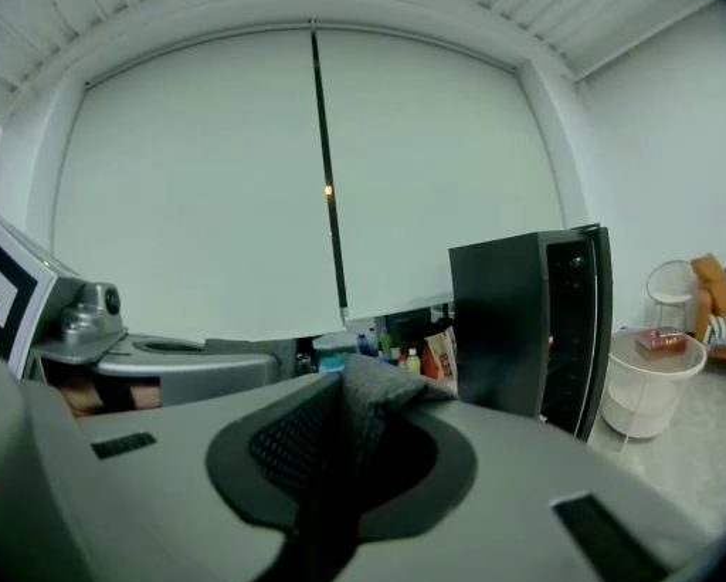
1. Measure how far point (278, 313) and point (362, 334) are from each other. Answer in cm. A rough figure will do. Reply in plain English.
Around 62 centimeters, point to point.
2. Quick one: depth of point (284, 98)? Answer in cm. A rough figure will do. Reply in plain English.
About 75 centimeters.
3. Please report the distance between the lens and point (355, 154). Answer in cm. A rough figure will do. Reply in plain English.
Point (355, 154) sits about 86 centimeters away.
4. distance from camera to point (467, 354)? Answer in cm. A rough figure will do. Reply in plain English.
Roughly 73 centimeters.
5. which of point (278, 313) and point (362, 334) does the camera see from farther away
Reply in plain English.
That would be point (362, 334).
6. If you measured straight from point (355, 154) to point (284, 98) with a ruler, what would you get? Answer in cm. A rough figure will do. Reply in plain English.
47 centimeters
